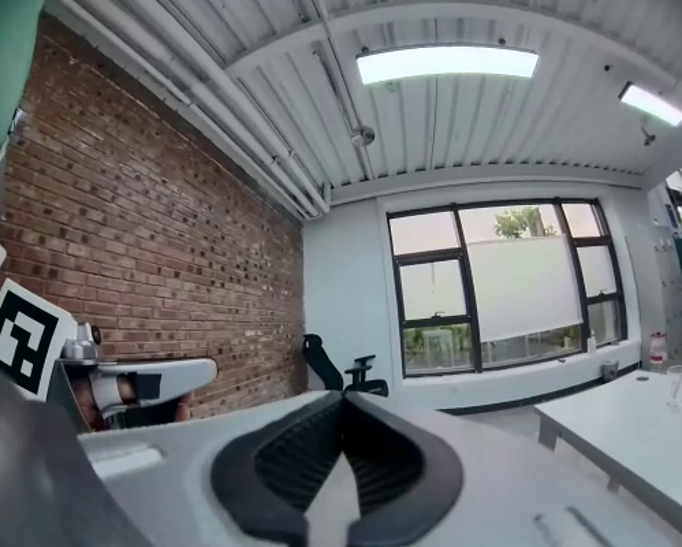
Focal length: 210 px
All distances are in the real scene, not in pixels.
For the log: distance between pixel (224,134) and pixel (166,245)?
A straight line from pixel (224,134) to pixel (166,245) would be 0.92m long.
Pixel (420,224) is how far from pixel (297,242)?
Pixel (297,242) and pixel (420,224) are 1.63m apart.
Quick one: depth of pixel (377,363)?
From where the picture was taken, pixel (377,363) is about 2.15m away.
